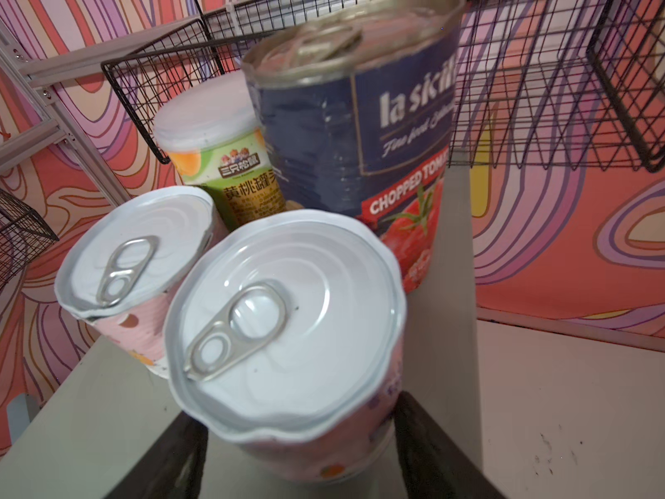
How far is pixel (586, 162) located from pixel (143, 150)? (in metres)
Estimated: 0.701 m.
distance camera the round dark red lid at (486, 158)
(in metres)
I'd need a view that shows the round dark red lid, and this one doesn't.
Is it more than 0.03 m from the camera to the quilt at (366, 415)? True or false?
This image doesn't seem to have a quilt in it.
Does this frame include the silvery pull-tab lid? True or false?
true
